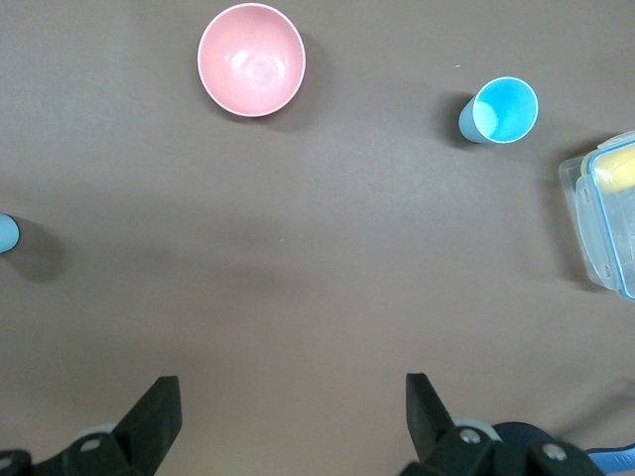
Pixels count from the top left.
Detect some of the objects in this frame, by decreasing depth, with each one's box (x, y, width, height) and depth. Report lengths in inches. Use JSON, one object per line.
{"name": "blue cup", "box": [0, 213, 20, 40], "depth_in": 21.0}
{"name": "pink bowl", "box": [197, 3, 109, 114], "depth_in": 19.9}
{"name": "blue cup", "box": [458, 77, 81, 67], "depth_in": 19.6}
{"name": "clear plastic container", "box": [560, 131, 75, 169], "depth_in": 18.3}

